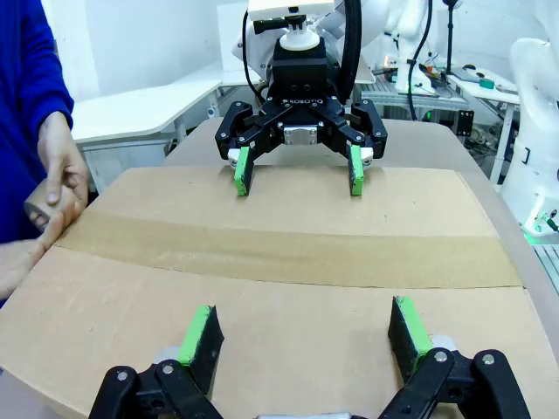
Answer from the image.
From this vantage point, how far off is point (466, 37)?
254.3cm.
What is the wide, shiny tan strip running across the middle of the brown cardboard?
It is a strip of packing tape.
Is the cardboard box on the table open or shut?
Shut
The taped box near (263, 289) to point (251, 349), how far?
4.0cm.
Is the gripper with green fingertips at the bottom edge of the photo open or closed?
Open
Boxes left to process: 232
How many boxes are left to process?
232 boxes
Of the taped box near (263, 289) and point (251, 349), is the latter farther from the camera? Write 1 for yes and 0 for no.
0
Does point (513, 188) sit beyond the 90cm mark from the camera? Write 1 for yes and 0 for no.
0
